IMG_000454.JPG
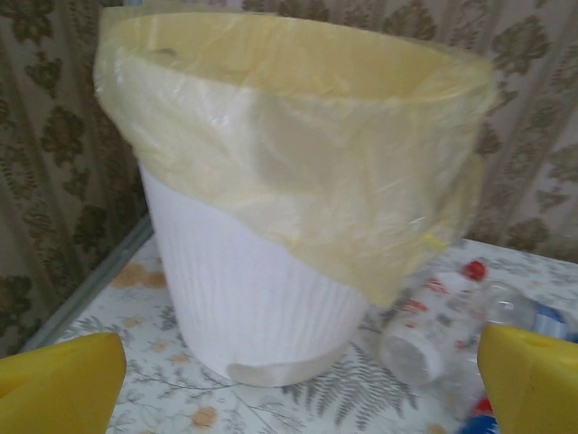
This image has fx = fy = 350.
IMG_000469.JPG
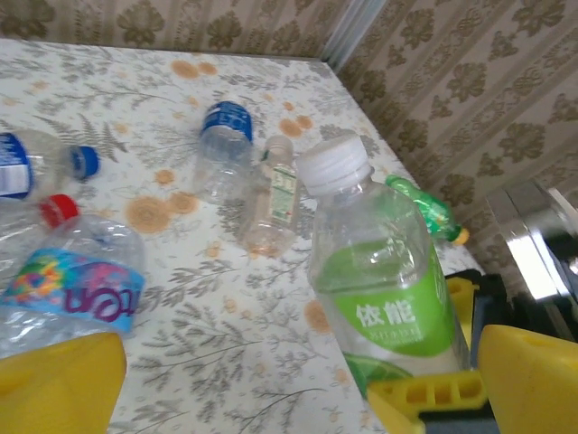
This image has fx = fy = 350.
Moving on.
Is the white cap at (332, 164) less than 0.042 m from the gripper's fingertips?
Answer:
no
